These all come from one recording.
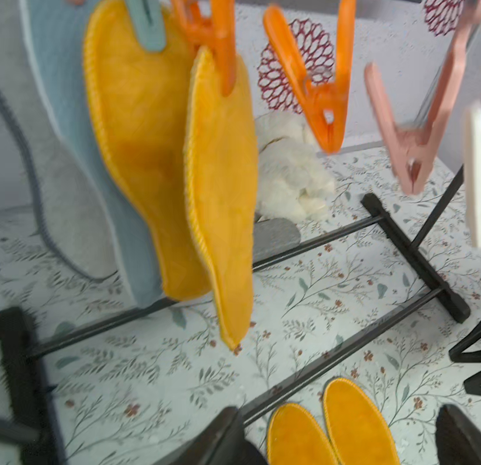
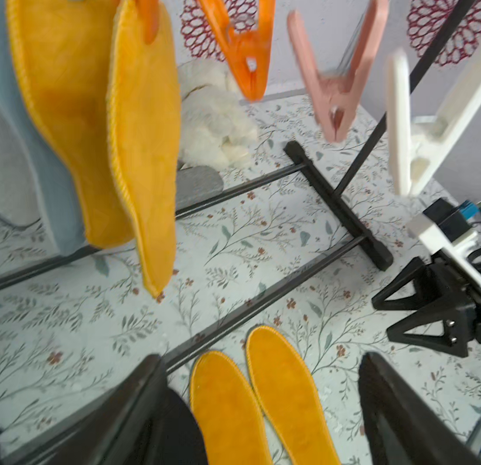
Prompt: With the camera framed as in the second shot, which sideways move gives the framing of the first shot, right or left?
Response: left

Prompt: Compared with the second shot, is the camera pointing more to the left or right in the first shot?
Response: left

